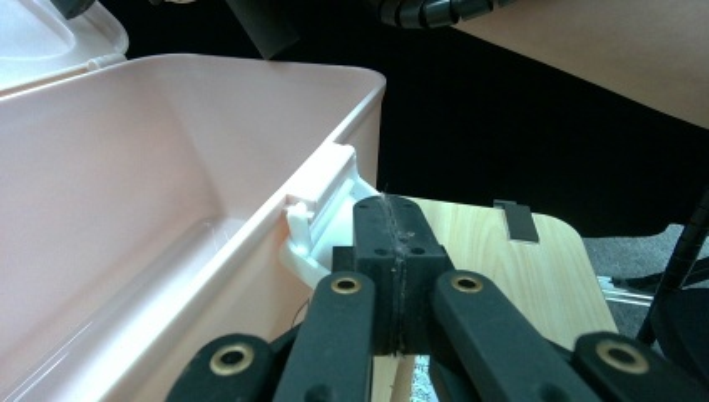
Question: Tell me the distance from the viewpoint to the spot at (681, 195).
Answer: Its depth is about 102.8 centimetres.

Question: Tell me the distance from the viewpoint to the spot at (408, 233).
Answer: Its depth is about 8.8 centimetres.

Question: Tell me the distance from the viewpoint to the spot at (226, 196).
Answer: Its depth is about 29.1 centimetres.

